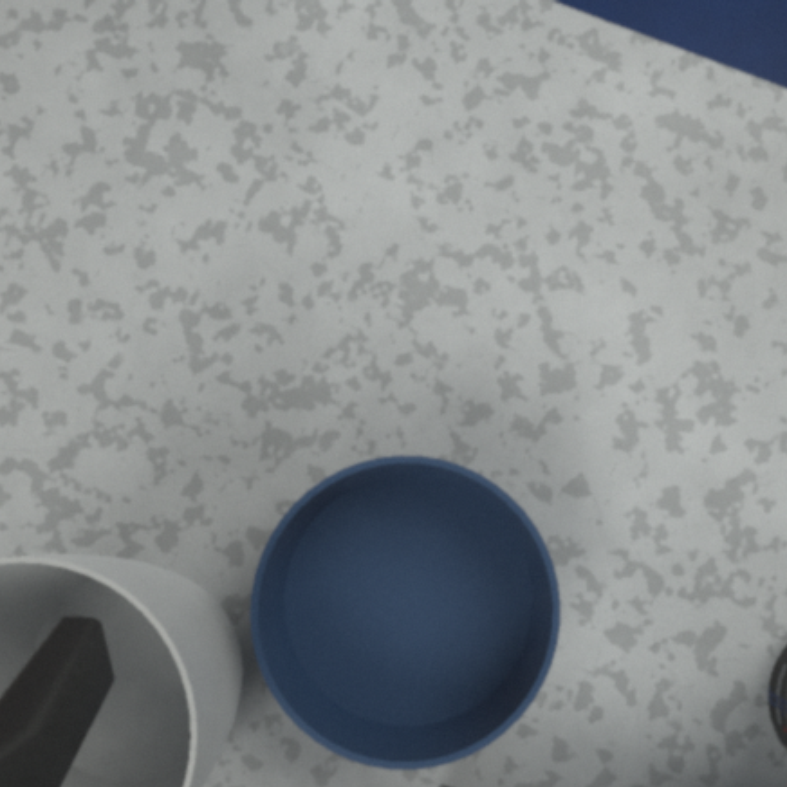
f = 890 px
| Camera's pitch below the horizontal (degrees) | 82 |
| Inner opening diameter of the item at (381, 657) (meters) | 0.08 |
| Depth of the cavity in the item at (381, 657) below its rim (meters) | 0.03 |
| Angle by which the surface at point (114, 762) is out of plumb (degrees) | 90 |
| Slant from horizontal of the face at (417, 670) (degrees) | 0 |
